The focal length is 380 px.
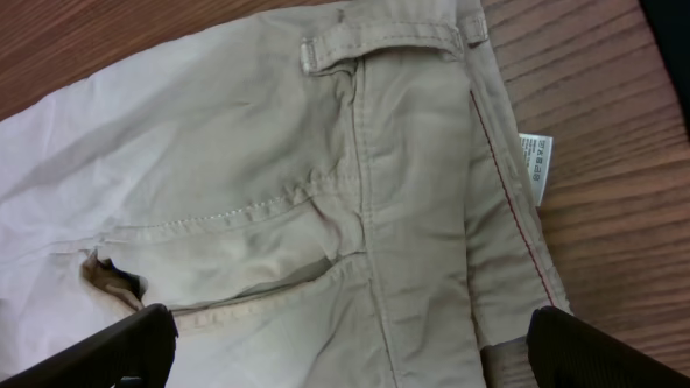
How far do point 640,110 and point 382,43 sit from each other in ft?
0.423

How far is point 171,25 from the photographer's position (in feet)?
0.835

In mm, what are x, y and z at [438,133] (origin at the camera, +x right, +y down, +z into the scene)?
(47, -30, 187)

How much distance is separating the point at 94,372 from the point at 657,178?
22.7 centimetres

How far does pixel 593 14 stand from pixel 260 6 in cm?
18.5

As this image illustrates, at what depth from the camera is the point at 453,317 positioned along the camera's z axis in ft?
0.635

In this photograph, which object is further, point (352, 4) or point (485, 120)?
point (352, 4)

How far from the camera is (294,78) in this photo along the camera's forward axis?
211mm

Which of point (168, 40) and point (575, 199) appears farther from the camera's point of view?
point (168, 40)

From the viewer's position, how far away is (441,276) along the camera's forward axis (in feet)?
0.631

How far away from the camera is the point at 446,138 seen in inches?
7.35

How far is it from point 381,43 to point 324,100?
0.043m

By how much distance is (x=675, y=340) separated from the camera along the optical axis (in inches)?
7.15

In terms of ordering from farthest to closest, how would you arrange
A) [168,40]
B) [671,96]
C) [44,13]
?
[44,13] > [168,40] > [671,96]

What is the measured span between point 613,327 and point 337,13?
0.221m

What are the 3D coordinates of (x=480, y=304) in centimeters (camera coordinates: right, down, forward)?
(7.1, 5.8, 19.8)

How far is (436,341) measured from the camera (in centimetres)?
19.4

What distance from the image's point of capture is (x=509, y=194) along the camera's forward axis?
7.46 inches

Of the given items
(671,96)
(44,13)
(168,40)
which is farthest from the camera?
(44,13)

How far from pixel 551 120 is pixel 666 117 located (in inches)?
1.93

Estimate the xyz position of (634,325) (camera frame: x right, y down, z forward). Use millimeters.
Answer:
(145, 66, 187)

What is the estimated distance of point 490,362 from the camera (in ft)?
0.691
